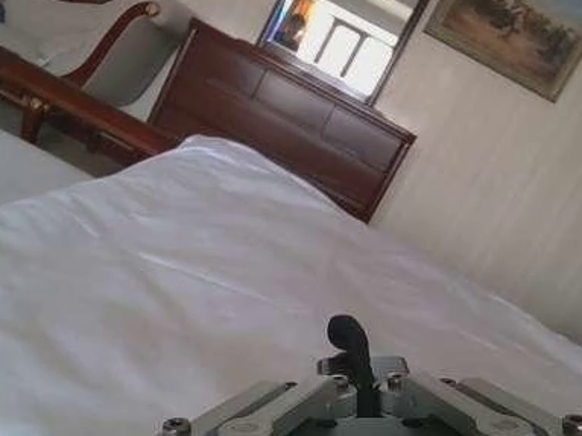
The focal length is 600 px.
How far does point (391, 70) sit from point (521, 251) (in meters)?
1.227

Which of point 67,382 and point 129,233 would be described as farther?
point 129,233

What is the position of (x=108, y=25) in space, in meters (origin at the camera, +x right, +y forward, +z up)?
(-0.747, 2.528, 0.795)

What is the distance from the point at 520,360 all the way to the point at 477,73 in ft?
8.513

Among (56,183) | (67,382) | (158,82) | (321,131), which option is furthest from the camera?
(158,82)

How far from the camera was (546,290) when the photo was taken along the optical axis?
328.2 centimetres

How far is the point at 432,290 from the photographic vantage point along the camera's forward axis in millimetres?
952

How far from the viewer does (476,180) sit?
3.222 metres

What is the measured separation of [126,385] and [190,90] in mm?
2586

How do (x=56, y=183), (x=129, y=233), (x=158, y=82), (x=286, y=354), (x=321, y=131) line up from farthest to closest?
1. (x=158, y=82)
2. (x=321, y=131)
3. (x=56, y=183)
4. (x=129, y=233)
5. (x=286, y=354)

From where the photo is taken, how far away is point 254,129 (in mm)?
2808

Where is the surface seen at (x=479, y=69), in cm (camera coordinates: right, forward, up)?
(99.7, 312.7, 78.6)

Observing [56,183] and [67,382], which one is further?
[56,183]

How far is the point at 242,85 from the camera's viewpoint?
9.127 feet

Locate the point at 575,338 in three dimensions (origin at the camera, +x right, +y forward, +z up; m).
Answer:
(1.629, 3.327, -0.688)

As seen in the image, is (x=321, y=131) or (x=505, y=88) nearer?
(x=321, y=131)

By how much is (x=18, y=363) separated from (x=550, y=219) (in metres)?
3.307

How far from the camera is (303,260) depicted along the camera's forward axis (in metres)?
0.739

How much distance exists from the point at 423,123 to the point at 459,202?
477 mm

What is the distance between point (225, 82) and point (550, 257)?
1.989 metres

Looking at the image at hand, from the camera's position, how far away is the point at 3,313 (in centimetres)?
34.6

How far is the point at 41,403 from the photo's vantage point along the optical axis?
28.9 centimetres

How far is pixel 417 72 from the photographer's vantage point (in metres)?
3.159
